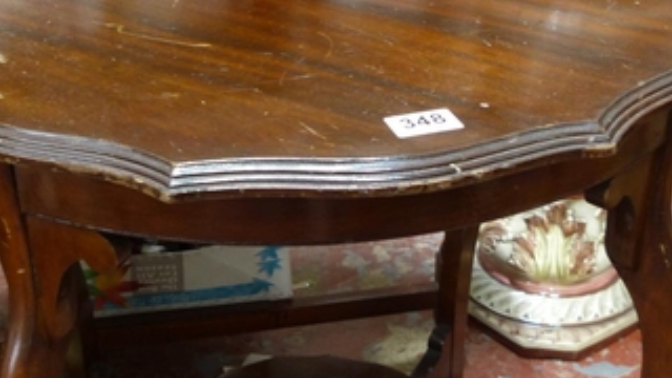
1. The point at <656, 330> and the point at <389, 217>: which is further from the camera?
the point at <656, 330>
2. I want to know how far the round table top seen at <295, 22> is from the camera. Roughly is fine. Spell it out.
one hundred thirty-seven centimetres
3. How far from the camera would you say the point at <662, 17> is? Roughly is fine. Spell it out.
one hundred thirty-seven centimetres
